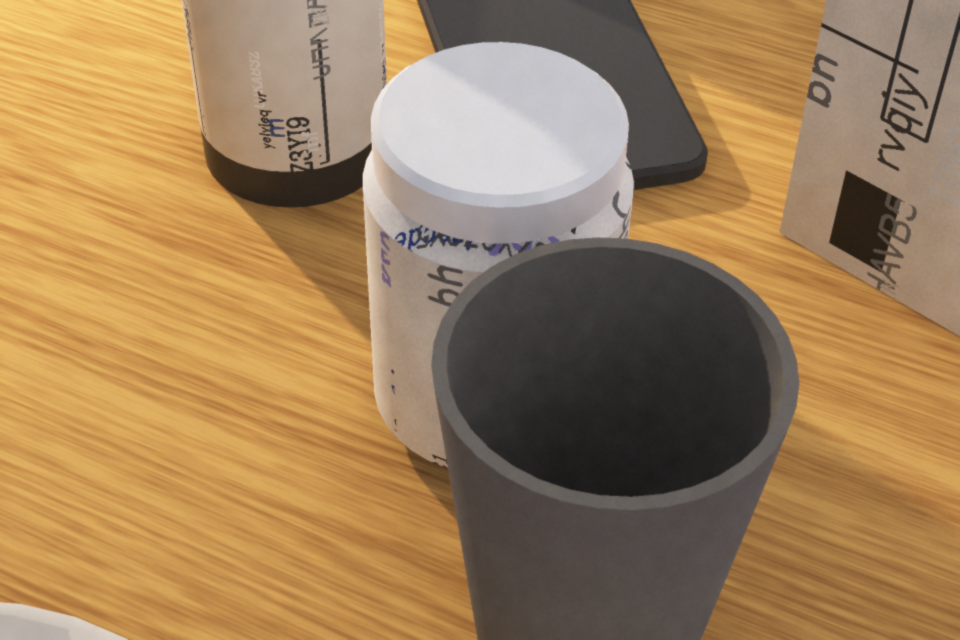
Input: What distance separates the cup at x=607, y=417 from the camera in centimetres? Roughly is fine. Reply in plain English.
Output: 37 cm, roughly.
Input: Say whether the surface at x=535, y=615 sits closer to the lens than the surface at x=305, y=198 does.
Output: yes
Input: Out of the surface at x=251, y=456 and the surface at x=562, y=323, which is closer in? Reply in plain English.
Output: It looks like the surface at x=562, y=323 is nearer.
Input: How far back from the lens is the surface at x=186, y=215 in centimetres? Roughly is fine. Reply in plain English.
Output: About 49 cm from the camera.
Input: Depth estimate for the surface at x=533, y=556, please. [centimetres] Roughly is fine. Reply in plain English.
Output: The surface at x=533, y=556 sits about 31 cm away.
